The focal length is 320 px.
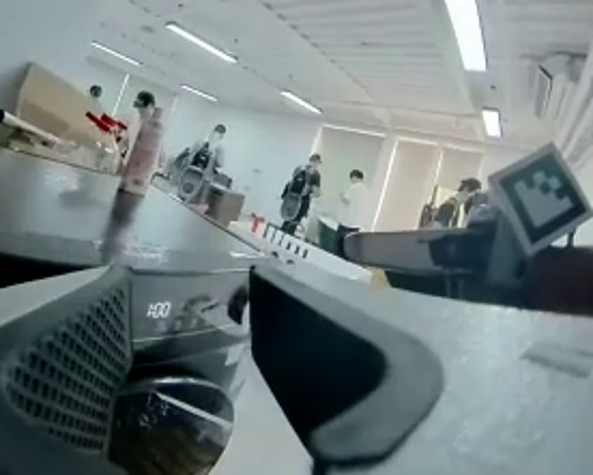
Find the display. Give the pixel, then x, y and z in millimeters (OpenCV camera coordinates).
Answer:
(155, 310), at (-169, 100, 403)

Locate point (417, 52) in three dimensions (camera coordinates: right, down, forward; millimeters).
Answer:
(1469, -1914, 3292)

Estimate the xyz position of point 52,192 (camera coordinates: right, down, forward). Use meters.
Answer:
(-0.404, -0.049, 0.453)

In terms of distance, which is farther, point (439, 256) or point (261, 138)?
point (261, 138)

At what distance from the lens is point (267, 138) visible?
5.499 metres

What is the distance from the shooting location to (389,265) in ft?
0.854

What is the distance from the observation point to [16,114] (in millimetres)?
963

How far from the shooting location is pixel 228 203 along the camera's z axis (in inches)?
182.48

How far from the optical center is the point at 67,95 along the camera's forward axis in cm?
123.3

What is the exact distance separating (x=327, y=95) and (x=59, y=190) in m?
5.590

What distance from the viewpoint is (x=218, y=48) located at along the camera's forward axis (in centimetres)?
409.1

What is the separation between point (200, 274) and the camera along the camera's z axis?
44.9 cm

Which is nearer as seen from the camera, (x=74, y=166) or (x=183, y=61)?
(x=74, y=166)

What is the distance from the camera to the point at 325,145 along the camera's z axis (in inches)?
223.25

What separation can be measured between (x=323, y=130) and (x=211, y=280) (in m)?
5.572

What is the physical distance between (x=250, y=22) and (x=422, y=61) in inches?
83.36

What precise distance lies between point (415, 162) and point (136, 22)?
5100mm
